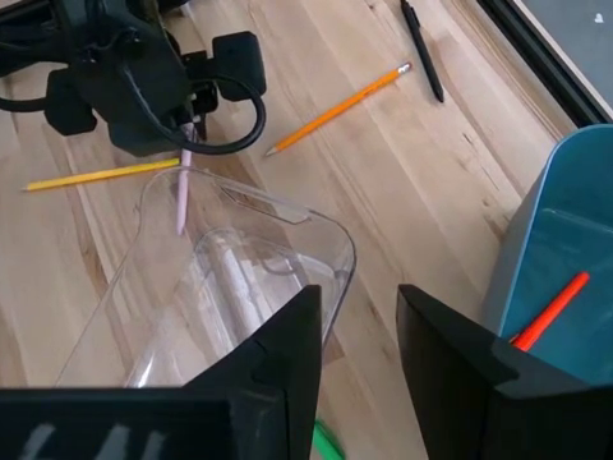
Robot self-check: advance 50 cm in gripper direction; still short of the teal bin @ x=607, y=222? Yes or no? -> No
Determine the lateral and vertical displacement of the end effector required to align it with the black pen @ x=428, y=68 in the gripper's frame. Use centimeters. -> Right 10.4 cm, then up 6.3 cm
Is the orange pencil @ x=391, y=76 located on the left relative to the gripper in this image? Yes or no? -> No
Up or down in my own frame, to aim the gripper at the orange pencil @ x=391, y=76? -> Up
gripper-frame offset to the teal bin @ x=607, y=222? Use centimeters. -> Right 25.7 cm, then down 7.4 cm, then forward 27.2 cm
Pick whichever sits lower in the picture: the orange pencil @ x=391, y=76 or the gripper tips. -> The gripper tips
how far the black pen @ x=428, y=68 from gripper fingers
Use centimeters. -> 41.5 cm
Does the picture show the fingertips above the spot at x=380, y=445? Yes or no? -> Yes
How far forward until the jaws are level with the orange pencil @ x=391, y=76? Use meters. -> 0.394 m
